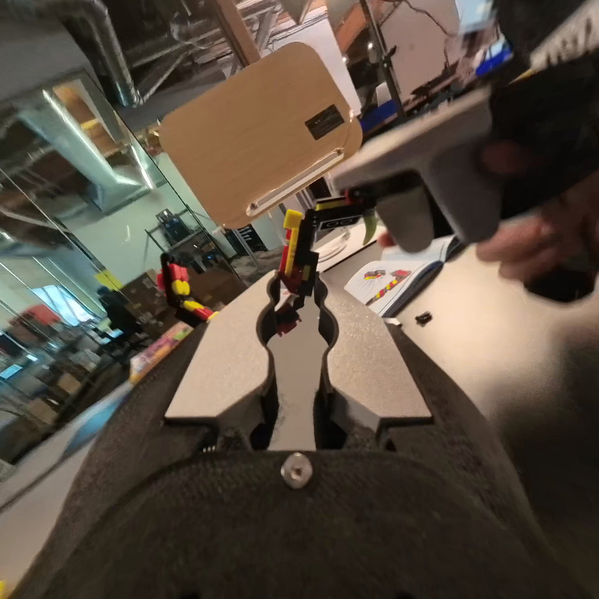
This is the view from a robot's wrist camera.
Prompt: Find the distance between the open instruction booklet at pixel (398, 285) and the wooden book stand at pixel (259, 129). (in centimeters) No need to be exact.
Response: around 40 cm

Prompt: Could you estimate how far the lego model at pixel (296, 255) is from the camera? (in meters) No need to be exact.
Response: around 0.13 m

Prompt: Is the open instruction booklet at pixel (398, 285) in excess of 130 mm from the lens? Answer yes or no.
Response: yes

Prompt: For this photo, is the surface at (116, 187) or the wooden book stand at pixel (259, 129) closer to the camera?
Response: the wooden book stand at pixel (259, 129)

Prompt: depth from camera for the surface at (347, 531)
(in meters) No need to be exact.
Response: around 0.04 m

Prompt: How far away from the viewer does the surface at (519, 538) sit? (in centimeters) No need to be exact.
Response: around 5 cm

